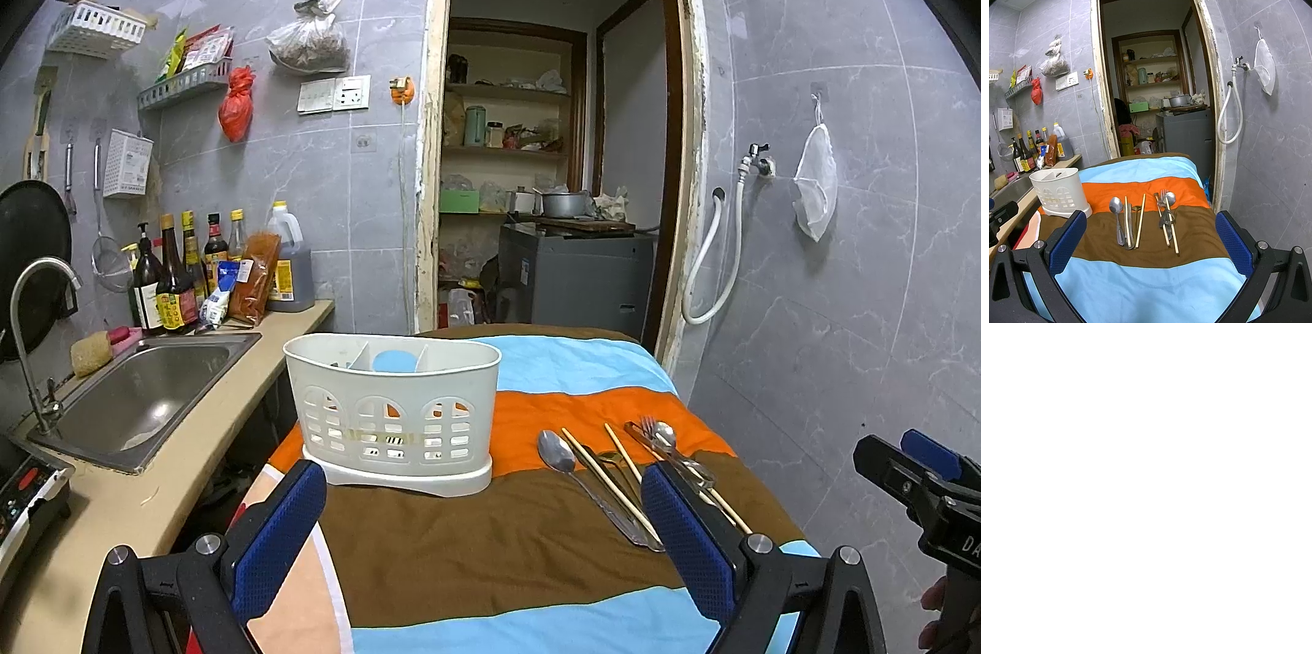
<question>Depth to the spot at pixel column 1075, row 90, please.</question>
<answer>about 80.4 centimetres</answer>
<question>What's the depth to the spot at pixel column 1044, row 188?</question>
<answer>about 33.0 centimetres</answer>
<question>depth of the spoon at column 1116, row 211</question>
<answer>about 37.2 centimetres</answer>
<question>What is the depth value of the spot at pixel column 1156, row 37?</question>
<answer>about 164.6 centimetres</answer>
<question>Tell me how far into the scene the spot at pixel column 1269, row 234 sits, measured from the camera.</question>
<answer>about 55.9 centimetres</answer>
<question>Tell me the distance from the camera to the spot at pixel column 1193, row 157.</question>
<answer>about 137.1 centimetres</answer>
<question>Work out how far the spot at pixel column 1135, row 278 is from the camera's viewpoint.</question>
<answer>about 19.5 centimetres</answer>
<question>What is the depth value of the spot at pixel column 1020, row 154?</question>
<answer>about 73.9 centimetres</answer>
